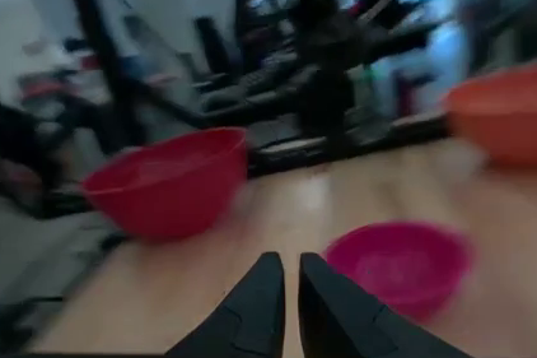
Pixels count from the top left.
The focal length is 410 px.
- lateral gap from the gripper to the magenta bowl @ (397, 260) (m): 0.123 to the right
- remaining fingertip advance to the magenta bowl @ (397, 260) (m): 0.229
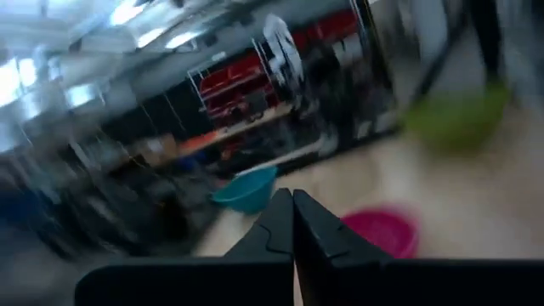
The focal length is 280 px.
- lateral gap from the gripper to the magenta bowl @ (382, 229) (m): 0.129 to the right
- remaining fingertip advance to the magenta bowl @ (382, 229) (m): 0.203
